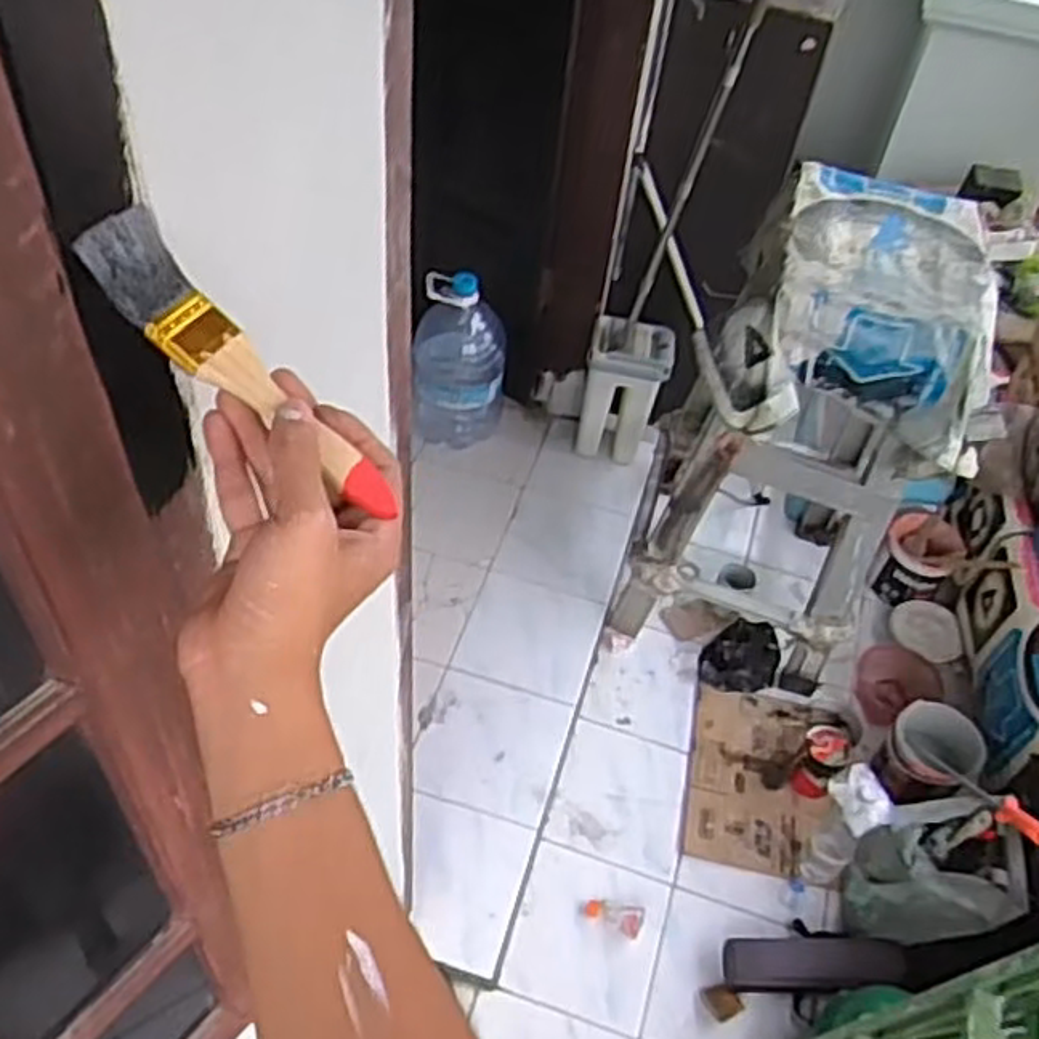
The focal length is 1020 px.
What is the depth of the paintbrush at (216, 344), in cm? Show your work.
Opposite edges: (106, 217), (371, 517)
Physical size across the view ≈ 17.2 cm
Size in the image = sqrt((371 - 106)^2 + (517 - 217)^2) = 400 px
Depth = focal length * physical size / size in the image = 1020 * 17.2 / 400 = 43.9 cm
